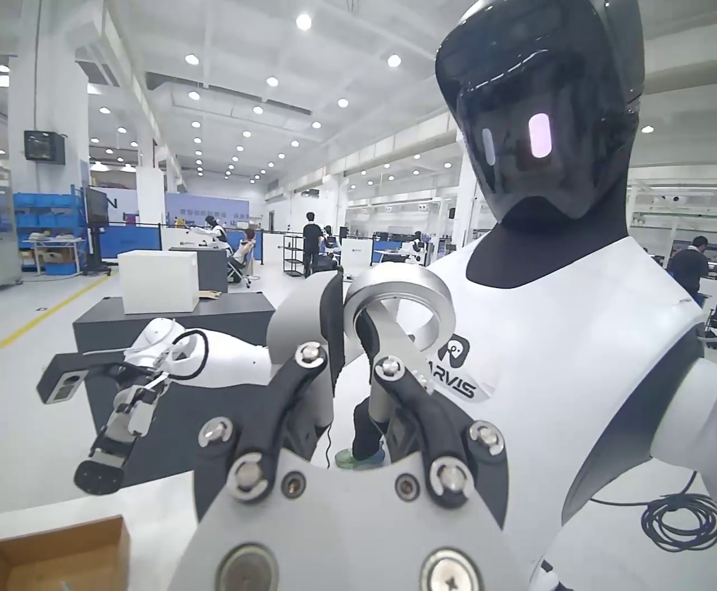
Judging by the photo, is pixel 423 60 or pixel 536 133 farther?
pixel 423 60

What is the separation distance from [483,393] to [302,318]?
209 millimetres

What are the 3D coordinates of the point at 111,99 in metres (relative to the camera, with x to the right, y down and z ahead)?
(-5.060, -4.238, 5.193)

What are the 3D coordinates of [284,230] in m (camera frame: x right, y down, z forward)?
(-1.674, -1.769, 6.919)

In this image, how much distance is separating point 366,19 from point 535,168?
217.76 inches

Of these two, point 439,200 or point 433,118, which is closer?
point 433,118

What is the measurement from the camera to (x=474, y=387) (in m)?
0.24

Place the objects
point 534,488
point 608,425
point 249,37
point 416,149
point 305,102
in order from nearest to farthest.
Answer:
point 608,425, point 534,488, point 249,37, point 305,102, point 416,149

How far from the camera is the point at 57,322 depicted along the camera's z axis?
3.00m

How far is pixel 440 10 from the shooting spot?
3.59 metres

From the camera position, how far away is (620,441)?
0.643 feet

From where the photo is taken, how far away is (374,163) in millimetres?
7316

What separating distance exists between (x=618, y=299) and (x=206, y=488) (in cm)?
30.9

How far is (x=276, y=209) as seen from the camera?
704.2 cm

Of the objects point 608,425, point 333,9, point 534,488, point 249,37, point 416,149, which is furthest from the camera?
point 416,149

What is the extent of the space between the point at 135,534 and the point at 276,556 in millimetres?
720

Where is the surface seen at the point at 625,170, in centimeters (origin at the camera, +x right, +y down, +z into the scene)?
(27.1, -12.6, 24.0)

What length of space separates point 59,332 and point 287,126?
657.7 centimetres

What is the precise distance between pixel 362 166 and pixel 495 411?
8077mm

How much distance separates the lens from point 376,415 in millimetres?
96

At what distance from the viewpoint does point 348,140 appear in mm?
7302

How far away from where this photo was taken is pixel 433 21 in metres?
3.79

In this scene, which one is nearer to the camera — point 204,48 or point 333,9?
point 333,9
